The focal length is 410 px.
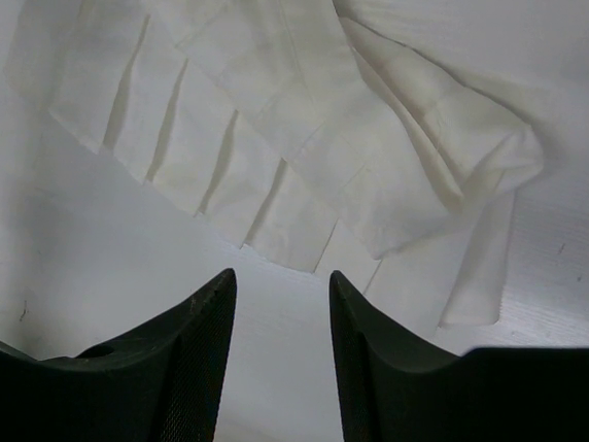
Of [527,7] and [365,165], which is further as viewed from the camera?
[365,165]

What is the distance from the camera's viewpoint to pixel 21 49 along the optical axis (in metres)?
0.386

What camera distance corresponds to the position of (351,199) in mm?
307

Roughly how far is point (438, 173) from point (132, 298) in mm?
331

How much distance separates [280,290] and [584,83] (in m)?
0.261

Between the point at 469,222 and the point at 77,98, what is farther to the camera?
the point at 77,98

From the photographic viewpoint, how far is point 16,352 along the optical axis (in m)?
0.541

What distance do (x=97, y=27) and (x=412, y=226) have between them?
310mm

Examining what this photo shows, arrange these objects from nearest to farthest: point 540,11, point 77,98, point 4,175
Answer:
1. point 540,11
2. point 77,98
3. point 4,175

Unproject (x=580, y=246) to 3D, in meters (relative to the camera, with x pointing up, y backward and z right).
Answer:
(-0.017, -0.260, 0.187)

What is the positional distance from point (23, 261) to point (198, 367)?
49.1 cm

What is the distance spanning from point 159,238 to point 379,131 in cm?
23.2

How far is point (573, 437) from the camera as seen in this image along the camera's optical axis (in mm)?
29

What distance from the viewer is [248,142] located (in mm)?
326

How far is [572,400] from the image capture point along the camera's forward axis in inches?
1.22

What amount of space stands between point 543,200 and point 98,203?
0.388 meters

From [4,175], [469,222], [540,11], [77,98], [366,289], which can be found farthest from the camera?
[4,175]

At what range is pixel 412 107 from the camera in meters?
0.273

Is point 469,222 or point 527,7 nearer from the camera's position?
point 527,7

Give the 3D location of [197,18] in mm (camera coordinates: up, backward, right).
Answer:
(156, -311, -75)

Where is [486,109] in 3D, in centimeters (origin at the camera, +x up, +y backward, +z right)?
(7.1, -25.6, 12.2)

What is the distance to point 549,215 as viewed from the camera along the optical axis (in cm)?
26.2

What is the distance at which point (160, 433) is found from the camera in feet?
0.227
